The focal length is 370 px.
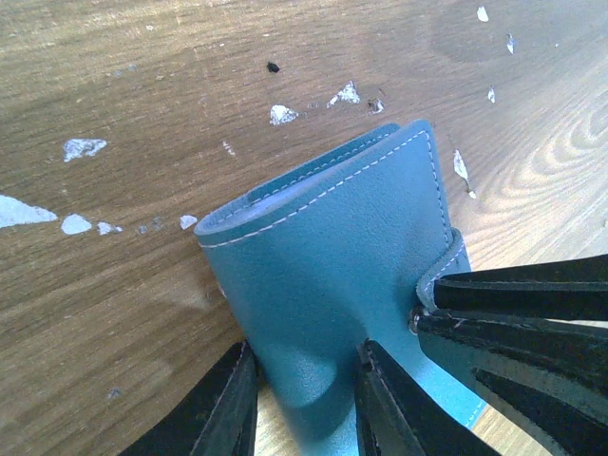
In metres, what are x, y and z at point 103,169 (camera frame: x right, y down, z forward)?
(-0.043, -0.013, 0.080)

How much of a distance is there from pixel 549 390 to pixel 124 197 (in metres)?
0.094

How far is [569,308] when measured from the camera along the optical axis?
0.255 ft

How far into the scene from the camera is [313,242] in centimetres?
8.1

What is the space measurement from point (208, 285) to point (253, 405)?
1.23 inches

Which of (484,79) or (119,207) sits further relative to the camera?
(484,79)

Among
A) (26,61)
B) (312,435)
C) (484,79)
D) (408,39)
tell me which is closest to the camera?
(26,61)

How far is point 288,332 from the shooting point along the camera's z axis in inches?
3.22

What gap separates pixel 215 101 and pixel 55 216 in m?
0.044

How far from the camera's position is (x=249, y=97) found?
97 mm

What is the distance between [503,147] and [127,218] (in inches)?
6.05

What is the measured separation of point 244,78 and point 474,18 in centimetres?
10.6

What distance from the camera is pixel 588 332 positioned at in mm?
66

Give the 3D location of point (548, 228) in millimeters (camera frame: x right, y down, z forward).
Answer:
(126, -2, 189)

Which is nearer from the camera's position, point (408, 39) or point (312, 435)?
point (312, 435)

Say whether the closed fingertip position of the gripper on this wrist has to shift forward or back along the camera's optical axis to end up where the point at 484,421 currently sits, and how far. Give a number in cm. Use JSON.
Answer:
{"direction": "forward", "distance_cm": 7.3}

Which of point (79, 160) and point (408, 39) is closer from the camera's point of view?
point (79, 160)

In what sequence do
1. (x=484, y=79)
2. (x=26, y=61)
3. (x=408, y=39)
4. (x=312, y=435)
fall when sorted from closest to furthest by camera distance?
(x=26, y=61) → (x=312, y=435) → (x=408, y=39) → (x=484, y=79)

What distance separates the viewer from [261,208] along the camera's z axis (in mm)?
78

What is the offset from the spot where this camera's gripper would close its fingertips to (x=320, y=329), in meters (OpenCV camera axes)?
(0.003, -0.012, -0.010)

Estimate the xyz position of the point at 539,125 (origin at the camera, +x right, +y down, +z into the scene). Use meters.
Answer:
(0.113, -0.051, 0.177)

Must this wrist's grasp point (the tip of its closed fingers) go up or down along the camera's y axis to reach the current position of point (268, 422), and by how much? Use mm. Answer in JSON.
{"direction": "down", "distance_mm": 20}

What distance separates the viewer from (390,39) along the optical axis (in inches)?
4.79

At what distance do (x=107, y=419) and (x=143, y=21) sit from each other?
90mm

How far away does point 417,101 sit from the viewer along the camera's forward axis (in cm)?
13.0

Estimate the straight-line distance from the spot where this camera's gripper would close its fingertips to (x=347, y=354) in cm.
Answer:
1.2

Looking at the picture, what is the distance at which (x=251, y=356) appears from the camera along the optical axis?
8.8cm
